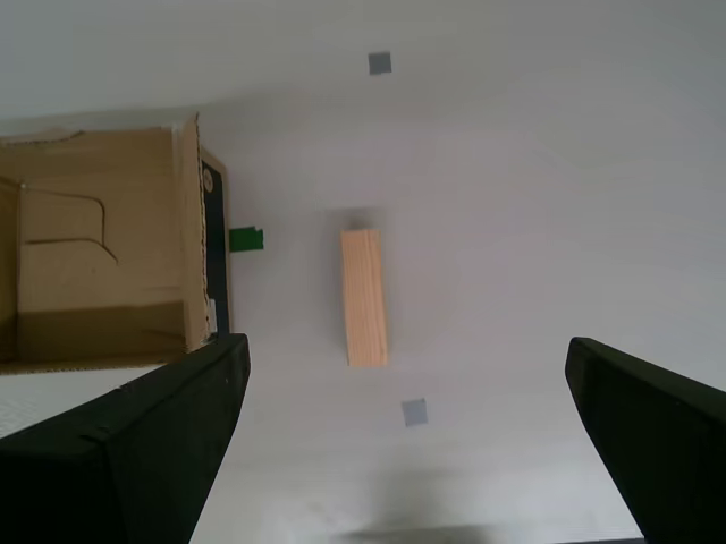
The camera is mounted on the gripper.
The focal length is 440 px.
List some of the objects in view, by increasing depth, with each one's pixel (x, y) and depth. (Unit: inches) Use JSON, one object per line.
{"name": "wooden block", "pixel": [361, 251], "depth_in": 16.0}
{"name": "open cardboard box", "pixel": [103, 237], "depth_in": 18.5}

